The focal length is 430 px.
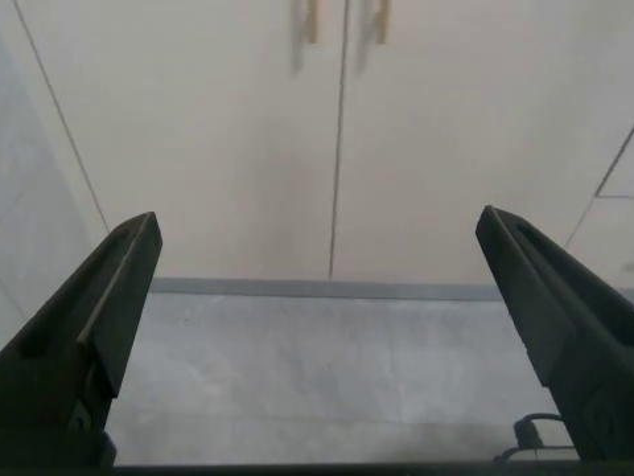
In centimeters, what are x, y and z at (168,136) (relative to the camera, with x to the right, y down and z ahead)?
(-21.4, -14.5, 59.5)

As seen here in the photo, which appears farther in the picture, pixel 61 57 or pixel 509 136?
pixel 509 136

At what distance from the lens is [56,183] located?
24.12 inches

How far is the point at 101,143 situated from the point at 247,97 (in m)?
0.230

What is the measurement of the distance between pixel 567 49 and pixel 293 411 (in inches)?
25.66

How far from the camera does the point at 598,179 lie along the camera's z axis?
65.8 cm

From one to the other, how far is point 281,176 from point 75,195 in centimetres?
33.3

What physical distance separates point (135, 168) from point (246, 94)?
0.694 ft

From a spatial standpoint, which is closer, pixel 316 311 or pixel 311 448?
pixel 311 448

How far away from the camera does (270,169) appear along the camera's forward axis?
636 mm

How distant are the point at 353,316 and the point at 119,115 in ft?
1.846

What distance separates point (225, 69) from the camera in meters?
0.534

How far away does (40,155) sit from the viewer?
1.883ft

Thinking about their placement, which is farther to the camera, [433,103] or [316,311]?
[316,311]

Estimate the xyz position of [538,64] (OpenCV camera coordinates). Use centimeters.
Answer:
(27.0, -21.4, 54.2)

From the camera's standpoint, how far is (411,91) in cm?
56.1

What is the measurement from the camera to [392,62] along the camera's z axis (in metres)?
0.535

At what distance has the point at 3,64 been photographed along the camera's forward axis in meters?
0.500

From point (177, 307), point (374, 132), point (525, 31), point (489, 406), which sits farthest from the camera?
point (177, 307)

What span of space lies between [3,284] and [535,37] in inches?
28.40

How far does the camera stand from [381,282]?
0.808 m

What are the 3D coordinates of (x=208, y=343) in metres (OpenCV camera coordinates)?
(-0.212, 0.201, 0.806)

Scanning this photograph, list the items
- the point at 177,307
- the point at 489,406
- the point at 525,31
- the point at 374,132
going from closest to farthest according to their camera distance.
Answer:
the point at 525,31
the point at 374,132
the point at 489,406
the point at 177,307
